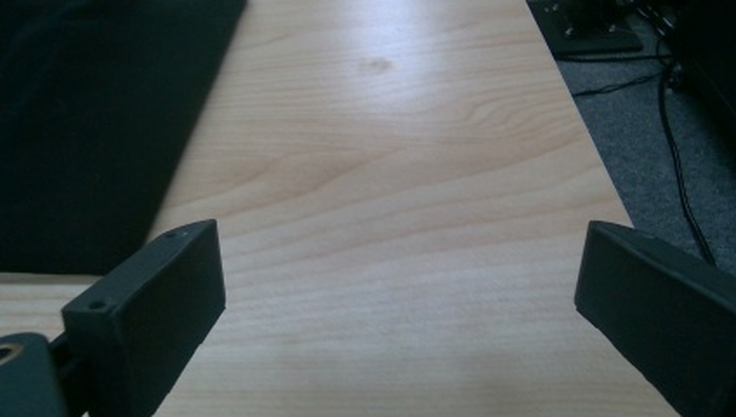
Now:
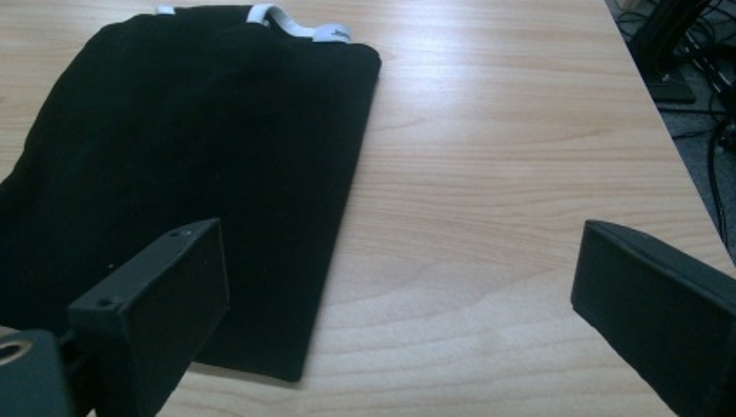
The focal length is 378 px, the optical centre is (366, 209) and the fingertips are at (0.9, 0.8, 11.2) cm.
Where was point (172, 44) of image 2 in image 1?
out of view
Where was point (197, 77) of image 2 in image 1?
[45, 12]
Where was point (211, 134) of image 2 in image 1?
[56, 63]
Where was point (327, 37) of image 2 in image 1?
out of view
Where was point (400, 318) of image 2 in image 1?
[247, 209]
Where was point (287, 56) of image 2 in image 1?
out of view
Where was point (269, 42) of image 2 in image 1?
out of view
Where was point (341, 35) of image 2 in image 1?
out of view
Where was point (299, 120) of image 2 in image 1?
[154, 46]
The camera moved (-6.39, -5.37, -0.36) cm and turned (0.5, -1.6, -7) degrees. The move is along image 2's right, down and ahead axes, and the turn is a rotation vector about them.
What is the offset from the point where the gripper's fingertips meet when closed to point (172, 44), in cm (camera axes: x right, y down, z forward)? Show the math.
Same point in image 1: out of view, so can't triangulate
Estimated depth ≈ 24.6 cm
Right of the camera ≈ -12.7 cm
Down from the camera ≈ -10.9 cm
From the fingertips = (right, down, depth) − fingertips = (-12.7, -10.9, 24.6) − (0.9, 0.8, 11.2) = (-13.6, -11.7, 13.4) cm
Would the fingertips close on that exact spot? no
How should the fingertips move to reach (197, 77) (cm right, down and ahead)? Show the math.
Same point in image 1: (45, 12)
Lens distortion: small
Without the rotation = (45, 12) rotated by (-0.5, 1.6, 7) degrees = (89, -16)
Disparity in x = 89 − 197 = -108 px
Pixels from centre = 89 − 366 = -277 px
Depth = (focal length × move right − pixels from centre × move ahead) ÷ disparity = (378 × (-6.39) − (-277) × (-0.36)) ÷ (-108) = (-2415.42 − 99.72) ÷ (-108) = -2515.14 ÷ (-108) = 23.3 cm
Right of the camera = (x − centre x) × depth ÷ focal length = (197 − 366) × 23.3 ÷ 378 = -10.4 cm
Down from the camera = (y − centre y) × depth ÷ focal length = (77 − 209) × 23.3 ÷ 378 = -8.1 cm
From the fingertips = (right, down, depth) − fingertips = (-10.4, -8.1, 23.3) − (0.9, 0.8, 11.2) = (-11.3, -8.9, 12.1) cm
Would the fingertips close on that exact spot? no
